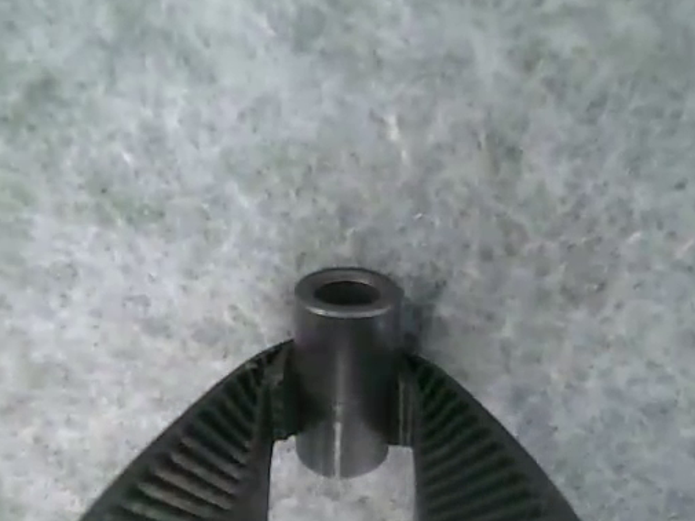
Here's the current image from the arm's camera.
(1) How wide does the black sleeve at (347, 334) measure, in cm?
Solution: 1.8 centimeters
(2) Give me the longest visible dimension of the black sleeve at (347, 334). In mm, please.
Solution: 39 millimeters
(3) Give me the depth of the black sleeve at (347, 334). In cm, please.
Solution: 10.5 centimeters
